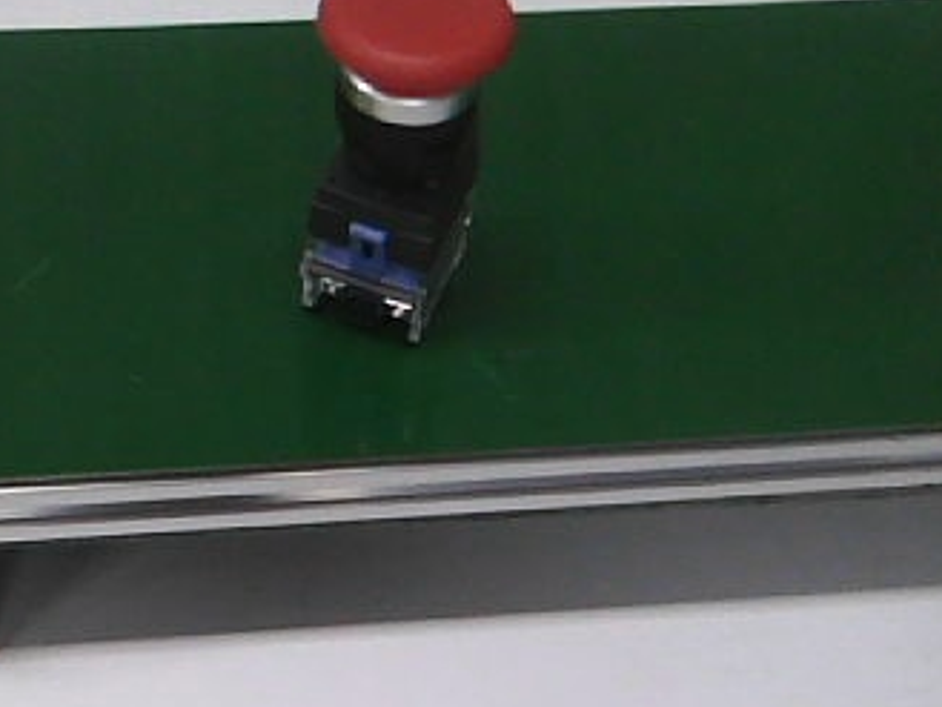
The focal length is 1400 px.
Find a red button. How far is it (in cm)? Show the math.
Pixel: (419, 24)
Opposite edges: (319, 24), (513, 24)
Apparent size = 513 − 319 = 194 px
Real size ≈ 3.7 cm
Distance from the camera = focal length × real size / apparent size = 1400 × 3.7 / 194 = 26.7 cm
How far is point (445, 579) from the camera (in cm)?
37.3
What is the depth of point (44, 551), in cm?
37.1
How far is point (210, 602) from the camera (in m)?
0.37
